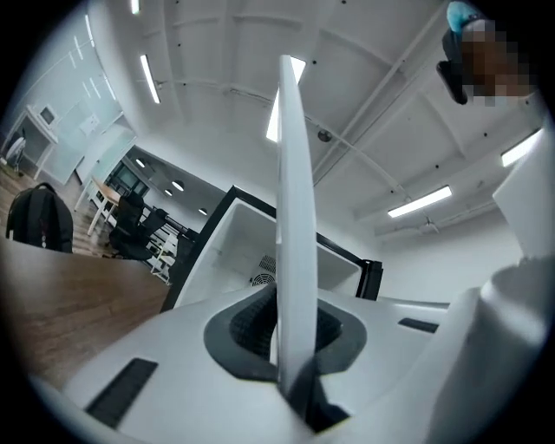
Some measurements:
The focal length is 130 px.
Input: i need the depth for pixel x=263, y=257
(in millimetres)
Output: 449 millimetres
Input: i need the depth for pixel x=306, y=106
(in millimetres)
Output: 1745 millimetres
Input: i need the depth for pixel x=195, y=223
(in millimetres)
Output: 3685 millimetres
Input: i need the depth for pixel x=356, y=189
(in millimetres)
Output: 2698 millimetres
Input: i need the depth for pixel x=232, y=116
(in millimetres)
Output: 2453 millimetres
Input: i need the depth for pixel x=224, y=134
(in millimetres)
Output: 2911 millimetres
